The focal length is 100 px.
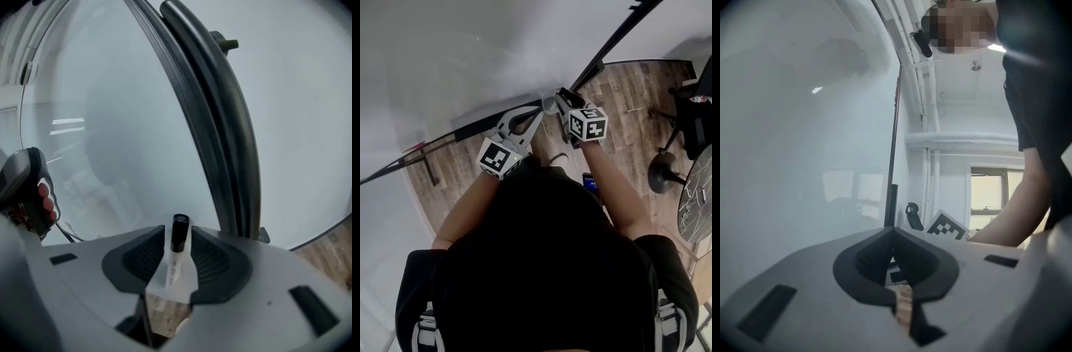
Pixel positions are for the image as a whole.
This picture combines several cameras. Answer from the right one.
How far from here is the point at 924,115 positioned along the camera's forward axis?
1849 mm

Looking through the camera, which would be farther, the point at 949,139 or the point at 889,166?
the point at 949,139

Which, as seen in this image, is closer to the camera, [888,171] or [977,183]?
[888,171]

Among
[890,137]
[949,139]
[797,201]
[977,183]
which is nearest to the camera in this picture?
[797,201]

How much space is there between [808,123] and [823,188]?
69 mm

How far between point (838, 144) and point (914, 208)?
1444mm

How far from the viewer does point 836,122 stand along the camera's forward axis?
10.6cm

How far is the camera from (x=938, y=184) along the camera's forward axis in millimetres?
1674

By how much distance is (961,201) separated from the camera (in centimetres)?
162.6

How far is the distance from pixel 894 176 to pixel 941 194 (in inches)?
38.20

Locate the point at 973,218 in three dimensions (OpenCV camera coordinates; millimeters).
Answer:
(1486, 799, 1637)

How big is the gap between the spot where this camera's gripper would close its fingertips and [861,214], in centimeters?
7.6

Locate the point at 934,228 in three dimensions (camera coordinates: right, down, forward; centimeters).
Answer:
(6.2, 8.4, 15.2)

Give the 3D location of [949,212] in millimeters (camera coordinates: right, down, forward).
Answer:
(921, 633, 1633)

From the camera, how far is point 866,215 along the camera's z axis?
0.171 metres

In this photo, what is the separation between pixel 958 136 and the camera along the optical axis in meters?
1.371

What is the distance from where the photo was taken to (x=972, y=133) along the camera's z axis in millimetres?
1298

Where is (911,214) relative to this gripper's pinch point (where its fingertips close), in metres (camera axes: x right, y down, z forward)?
(0.202, 0.450, 1.207)

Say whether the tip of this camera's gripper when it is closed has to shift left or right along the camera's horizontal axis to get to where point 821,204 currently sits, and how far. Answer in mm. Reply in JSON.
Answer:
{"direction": "left", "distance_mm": 84}

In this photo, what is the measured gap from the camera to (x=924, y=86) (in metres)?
1.299

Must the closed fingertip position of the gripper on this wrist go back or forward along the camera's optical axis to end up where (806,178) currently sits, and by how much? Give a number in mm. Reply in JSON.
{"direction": "back", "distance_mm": 29}

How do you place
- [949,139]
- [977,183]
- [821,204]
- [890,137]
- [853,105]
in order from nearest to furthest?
1. [821,204]
2. [853,105]
3. [890,137]
4. [949,139]
5. [977,183]

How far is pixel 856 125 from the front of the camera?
0.453ft

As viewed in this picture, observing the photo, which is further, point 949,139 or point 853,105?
point 949,139

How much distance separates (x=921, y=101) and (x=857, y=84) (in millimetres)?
1922

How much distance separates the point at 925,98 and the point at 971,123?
1.028 metres

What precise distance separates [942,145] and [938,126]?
1.018ft
